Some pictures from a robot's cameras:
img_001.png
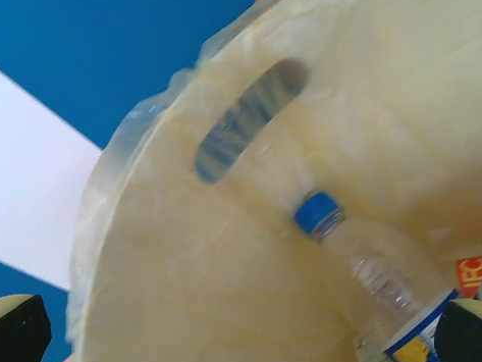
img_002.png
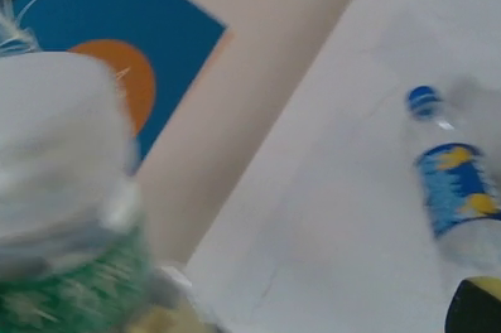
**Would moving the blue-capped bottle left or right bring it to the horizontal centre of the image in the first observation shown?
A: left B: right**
A

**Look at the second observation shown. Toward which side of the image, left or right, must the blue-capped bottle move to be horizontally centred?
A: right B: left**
B

